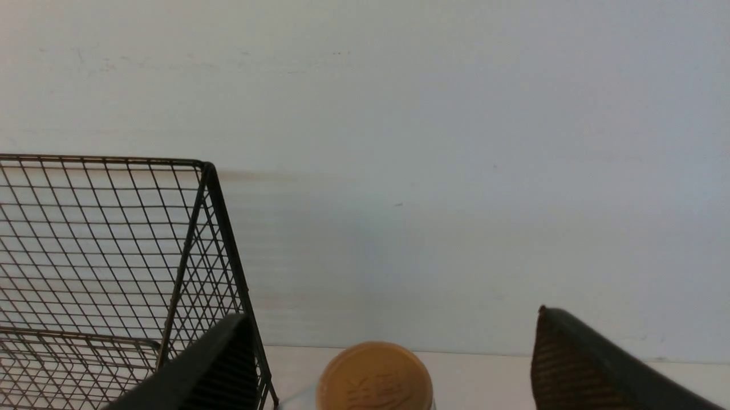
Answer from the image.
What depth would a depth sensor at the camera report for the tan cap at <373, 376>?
14.5 cm from the camera.

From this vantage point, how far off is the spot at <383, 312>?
The depth is 44.1 cm.

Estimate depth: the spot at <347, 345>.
That's 47.8 cm.

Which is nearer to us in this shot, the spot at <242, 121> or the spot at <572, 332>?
The spot at <572, 332> is the nearer one.

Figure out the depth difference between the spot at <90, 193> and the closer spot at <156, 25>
Roughly 8.3 cm farther from the camera.

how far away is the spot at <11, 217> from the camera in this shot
Roughly 40.0 cm from the viewpoint.

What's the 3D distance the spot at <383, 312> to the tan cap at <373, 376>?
Estimated: 29.9 cm.

